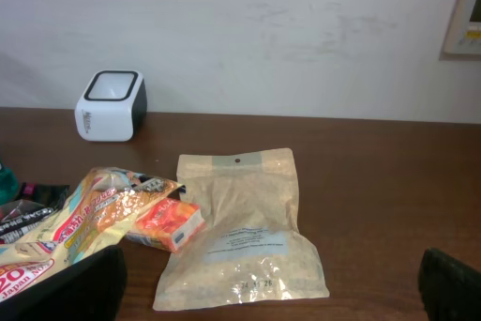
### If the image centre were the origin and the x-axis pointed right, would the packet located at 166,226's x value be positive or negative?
Negative

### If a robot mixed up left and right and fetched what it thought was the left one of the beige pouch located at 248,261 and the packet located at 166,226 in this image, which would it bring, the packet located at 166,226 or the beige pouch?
The beige pouch

